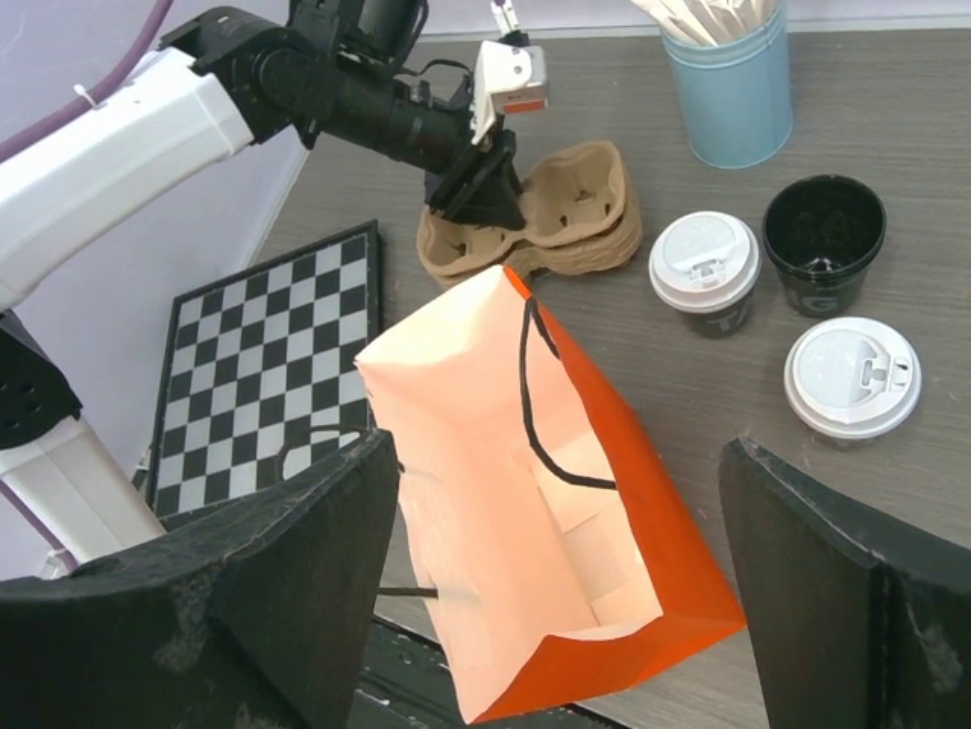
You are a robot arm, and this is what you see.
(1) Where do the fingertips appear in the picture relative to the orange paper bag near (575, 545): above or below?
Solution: Above.
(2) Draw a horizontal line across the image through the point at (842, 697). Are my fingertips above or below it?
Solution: Above.
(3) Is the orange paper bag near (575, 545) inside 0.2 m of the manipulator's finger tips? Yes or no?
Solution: No.
